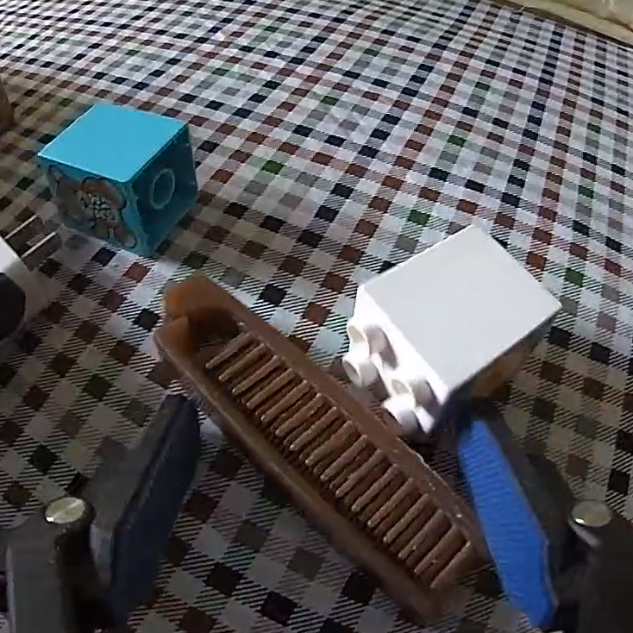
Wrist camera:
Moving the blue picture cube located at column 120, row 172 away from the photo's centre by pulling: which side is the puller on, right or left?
Left
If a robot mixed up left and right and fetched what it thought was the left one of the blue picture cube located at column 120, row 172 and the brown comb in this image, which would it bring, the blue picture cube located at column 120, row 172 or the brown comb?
The brown comb
